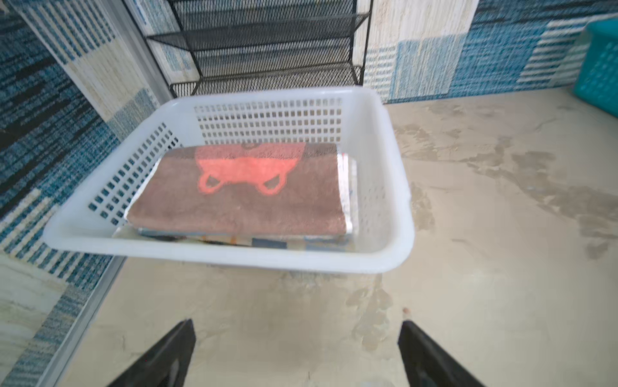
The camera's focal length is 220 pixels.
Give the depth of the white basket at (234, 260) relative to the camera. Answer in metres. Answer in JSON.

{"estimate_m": 0.165}

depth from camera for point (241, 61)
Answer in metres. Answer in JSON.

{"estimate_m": 0.455}

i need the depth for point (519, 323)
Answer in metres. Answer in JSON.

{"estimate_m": 0.206}

